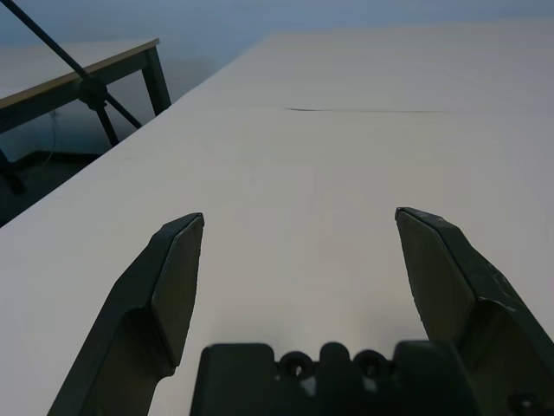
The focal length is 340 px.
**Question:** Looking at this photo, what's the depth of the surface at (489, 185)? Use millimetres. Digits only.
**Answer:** 277

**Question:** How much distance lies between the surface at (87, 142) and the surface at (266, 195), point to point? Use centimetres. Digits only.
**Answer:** 189.4

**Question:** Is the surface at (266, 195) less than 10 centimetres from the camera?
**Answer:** nope

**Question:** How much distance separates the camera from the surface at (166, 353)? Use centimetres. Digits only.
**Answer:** 8.6

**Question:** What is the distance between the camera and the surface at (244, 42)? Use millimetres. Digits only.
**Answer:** 1168

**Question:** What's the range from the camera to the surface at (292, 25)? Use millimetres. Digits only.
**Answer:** 1039

